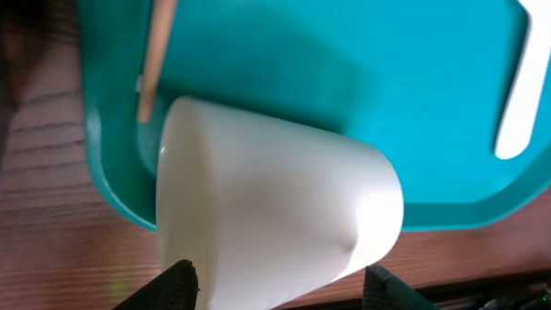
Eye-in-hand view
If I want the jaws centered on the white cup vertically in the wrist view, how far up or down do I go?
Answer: Target offset 0.9 inches up.
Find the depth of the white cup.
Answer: I'd say 3.5 inches.
